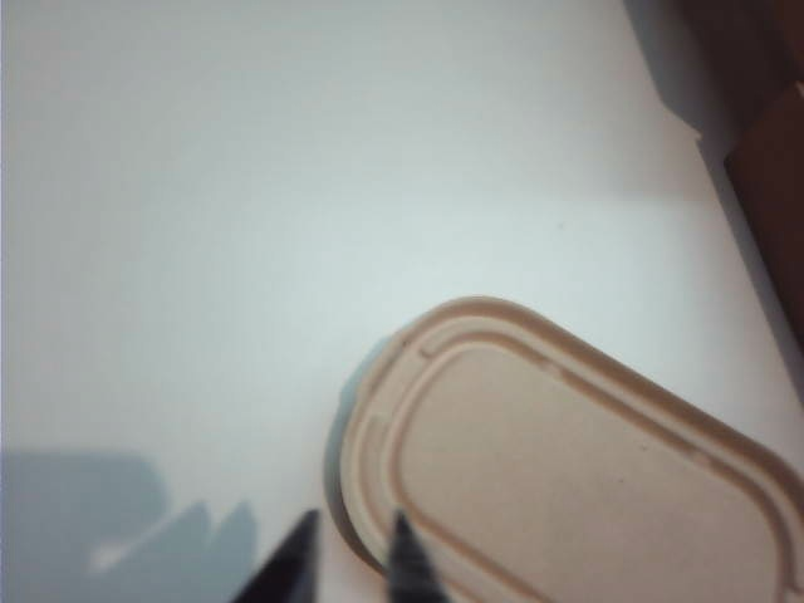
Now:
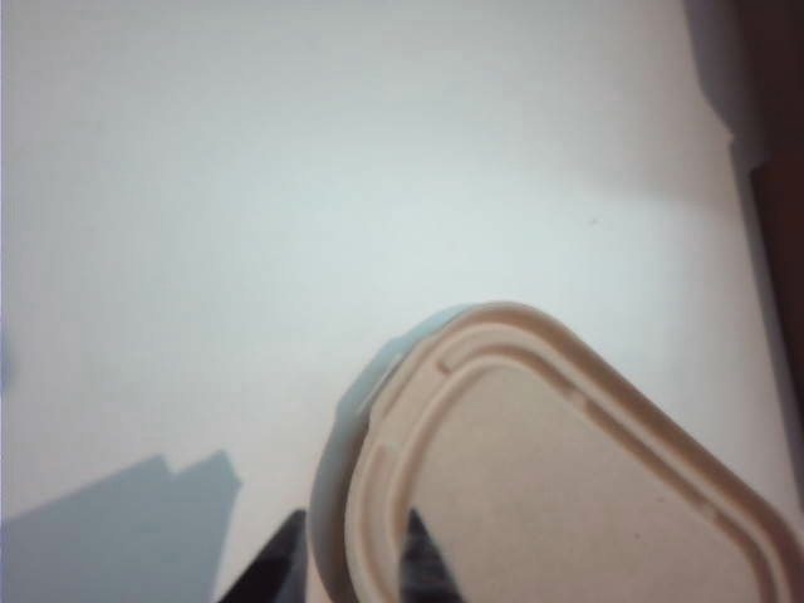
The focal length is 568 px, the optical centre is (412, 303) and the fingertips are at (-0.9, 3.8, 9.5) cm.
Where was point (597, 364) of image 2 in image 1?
[568, 340]
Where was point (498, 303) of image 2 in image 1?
[467, 298]
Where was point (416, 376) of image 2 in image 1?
[400, 362]
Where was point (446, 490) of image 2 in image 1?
[433, 447]
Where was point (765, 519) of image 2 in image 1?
[765, 463]
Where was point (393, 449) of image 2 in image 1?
[384, 419]
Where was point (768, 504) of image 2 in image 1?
[765, 449]
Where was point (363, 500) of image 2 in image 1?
[360, 458]
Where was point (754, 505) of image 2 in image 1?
[750, 451]
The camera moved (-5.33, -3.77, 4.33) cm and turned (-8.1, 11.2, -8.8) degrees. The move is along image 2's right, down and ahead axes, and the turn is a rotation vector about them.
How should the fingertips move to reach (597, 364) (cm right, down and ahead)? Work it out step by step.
Match in image 1: (568, 340)
Lens distortion: small
Without the rotation = (568, 340) rotated by (8.1, -11.2, 8.8) degrees = (452, 274)
Shift in x = 452 - 597 = -145 px
Pixels from centre = 452 - 412 = 40 px
Depth = (focal length * move right - pixels from centre * move ahead) / shift = (568 * (-5.33) - 40 * 4.33) / (-145) = (-3027.44 - 173.2) / (-145) = -3200.64 / (-145) = 22.1 cm
Right of the camera = (x - centre x) * depth / focal length = (597 - 412) * 22.1 / 568 = 7.2 cm
Down from the camera = (y - centre y) * depth / focal length = (364 - 303) * 22.1 / 568 = 2.4 cm
From the fingertips = (right, down, depth) - fingertips = (7.2, 2.4, 22.1) - (-0.9, 3.8, 9.5) = (8.1, -1.4, 12.6) cm
Is that point where the fingertips would close? no
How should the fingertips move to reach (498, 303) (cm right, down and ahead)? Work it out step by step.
Match in image 1: (467, 298)
Lens distortion: small
Without the rotation = (467, 298) rotated by (8.1, -11.2, 8.8) degrees = (362, 217)
Shift in x = 362 - 498 = -136 px
Pixels from centre = 362 - 412 = -50 px
Depth = (focal length * move right - pixels from centre * move ahead) / shift = (568 * (-5.33) - (-50) * 4.33) / (-136) = (-3027.44 - (-216.5)) / (-136) = -2810.94 / (-136) = 20.7 cm
Right of the camera = (x - centre x) * depth / focal length = (498 - 412) * 20.7 / 568 = 3.1 cm
Down from the camera = (y - centre y) * depth / focal length = (303 - 303) * 20.7 / 568 = 0.0 cm
From the fingertips = (right, down, depth) - fingertips = (3.1, 0.0, 20.7) - (-0.9, 3.8, 9.5) = (4.0, -3.8, 11.2) cm
Is that point where the fingertips would close? no
